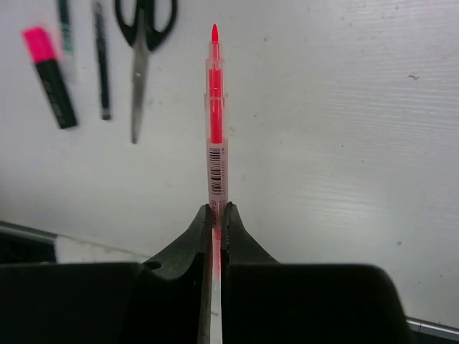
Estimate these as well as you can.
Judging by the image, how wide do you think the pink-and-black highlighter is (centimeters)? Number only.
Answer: 2.3
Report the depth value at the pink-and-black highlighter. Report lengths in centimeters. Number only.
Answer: 29.3
